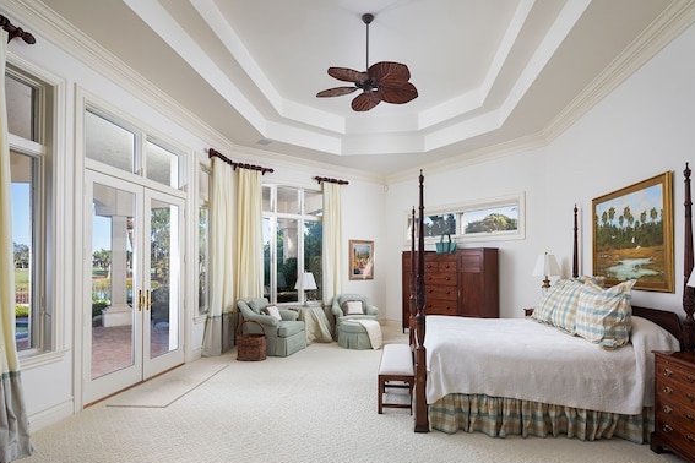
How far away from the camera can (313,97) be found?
6.21 metres

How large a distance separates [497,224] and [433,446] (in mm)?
4769

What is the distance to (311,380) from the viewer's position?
4724mm

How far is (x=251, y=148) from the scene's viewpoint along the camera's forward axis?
7.06m

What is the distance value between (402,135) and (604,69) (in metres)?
3.49

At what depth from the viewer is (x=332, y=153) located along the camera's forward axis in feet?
24.0

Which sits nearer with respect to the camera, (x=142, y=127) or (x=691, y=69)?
(x=691, y=69)

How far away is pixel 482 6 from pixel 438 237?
467 cm

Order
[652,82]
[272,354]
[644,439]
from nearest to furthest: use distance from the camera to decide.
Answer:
[644,439], [652,82], [272,354]

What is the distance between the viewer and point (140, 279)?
4696 mm

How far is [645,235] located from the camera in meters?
3.70

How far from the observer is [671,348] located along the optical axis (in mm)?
3051

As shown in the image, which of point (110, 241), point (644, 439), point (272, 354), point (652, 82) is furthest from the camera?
point (272, 354)

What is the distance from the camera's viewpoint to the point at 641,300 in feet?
12.4

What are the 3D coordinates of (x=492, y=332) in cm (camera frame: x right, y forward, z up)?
(142, 377, -99)

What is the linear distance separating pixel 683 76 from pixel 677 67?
125 mm

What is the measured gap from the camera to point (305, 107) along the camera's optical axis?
21.5ft

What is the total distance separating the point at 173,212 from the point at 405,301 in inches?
177

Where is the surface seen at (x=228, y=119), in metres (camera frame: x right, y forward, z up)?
(-1.70, 5.70, 1.60)

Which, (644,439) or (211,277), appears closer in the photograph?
(644,439)

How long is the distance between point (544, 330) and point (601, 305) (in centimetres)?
73

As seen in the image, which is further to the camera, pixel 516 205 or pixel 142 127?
pixel 516 205

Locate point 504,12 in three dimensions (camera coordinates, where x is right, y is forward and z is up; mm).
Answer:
(1608, 4019, 2233)
